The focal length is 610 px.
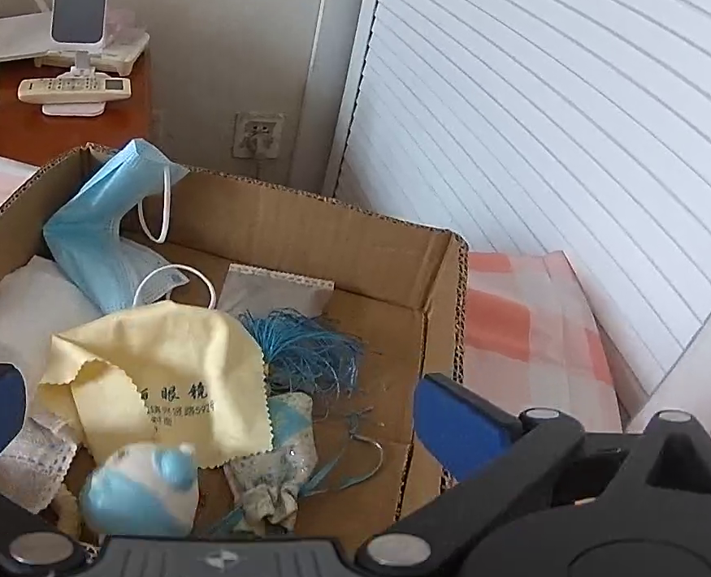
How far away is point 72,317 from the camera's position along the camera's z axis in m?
0.29

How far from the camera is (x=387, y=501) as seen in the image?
0.27m

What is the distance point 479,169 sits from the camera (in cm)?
62.4

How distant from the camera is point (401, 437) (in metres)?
0.30

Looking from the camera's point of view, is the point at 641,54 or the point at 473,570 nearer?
the point at 473,570

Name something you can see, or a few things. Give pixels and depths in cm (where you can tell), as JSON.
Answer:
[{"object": "blue-and-white plush", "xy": [145, 493], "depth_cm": 20.5}, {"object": "blue face mask", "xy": [101, 230], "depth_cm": 34.7}, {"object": "small floral pouch", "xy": [275, 477], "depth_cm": 24.8}, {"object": "cardboard box", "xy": [438, 278]}]

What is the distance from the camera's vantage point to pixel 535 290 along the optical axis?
17.71 inches

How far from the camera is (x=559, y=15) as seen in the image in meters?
0.47

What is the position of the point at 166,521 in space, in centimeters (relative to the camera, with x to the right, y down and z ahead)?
(-6.5, 8.7, 20.3)

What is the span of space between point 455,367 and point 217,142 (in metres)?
0.83

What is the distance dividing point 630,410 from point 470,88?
37.7cm

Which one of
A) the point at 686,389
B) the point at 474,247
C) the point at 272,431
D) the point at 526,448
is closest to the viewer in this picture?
the point at 526,448

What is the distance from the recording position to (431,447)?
0.454 feet

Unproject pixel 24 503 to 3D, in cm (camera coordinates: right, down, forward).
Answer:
(-11.6, 8.3, 18.9)

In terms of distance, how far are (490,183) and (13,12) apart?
27.94 inches

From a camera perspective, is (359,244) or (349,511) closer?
(349,511)

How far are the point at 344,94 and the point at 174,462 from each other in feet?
2.76

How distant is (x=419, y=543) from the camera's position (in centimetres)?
6.7
